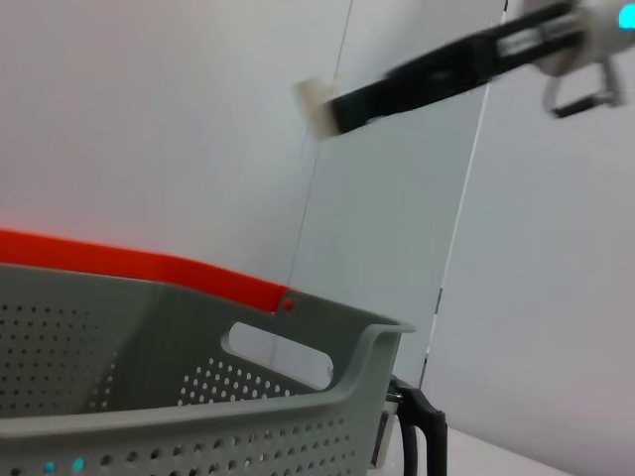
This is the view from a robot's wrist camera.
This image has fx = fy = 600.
how far is pixel (301, 438) from the bin at (248, 416) in real life
Roughly is fine. Say it as you would aloud.

five centimetres

does the bin at (248, 416) sit further than 10 centimetres away from the lens
Write 1 for yes and 0 for no.

1

Depth of pixel (247, 348) from the viewer? Roughly is fine. Say it as you would aloud.

sixty-five centimetres

Guess how far pixel (374, 33) is from the lens. Roughly is fine. Say it as you would aloud.

seventy-one centimetres

Guess how far pixel (334, 456) is from the lens. Roughly is fine. Say it as you would aloud.

thirty-two centimetres

Of the two, pixel (221, 406) and pixel (29, 80), which one is farther back?

pixel (29, 80)

